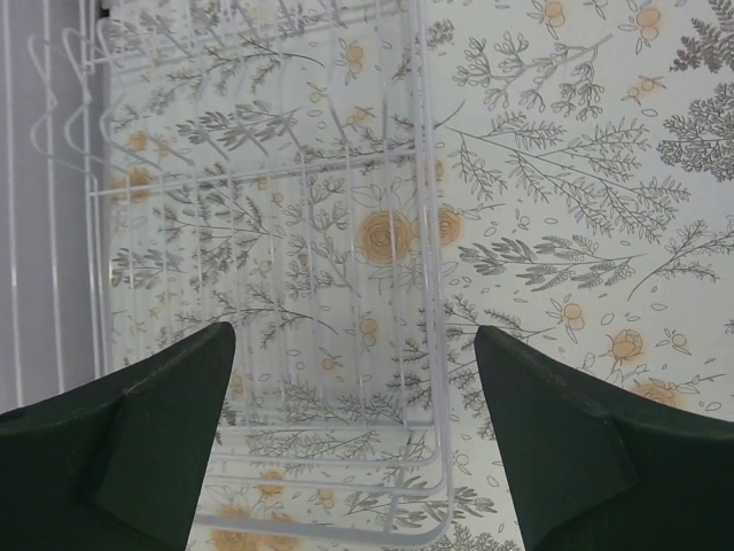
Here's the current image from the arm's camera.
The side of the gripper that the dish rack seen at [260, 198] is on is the left.
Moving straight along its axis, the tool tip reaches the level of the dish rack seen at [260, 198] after 194 millimeters.
